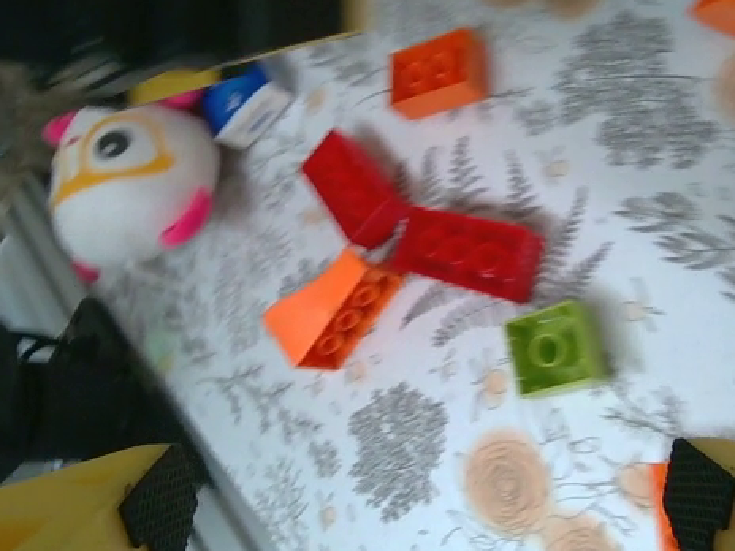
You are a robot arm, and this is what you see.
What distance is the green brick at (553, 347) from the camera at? Roughly 24.1 centimetres
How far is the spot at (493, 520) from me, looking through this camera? Roughly 26.4 centimetres
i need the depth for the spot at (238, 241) Roughly 40.7 centimetres
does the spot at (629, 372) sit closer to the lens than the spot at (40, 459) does Yes
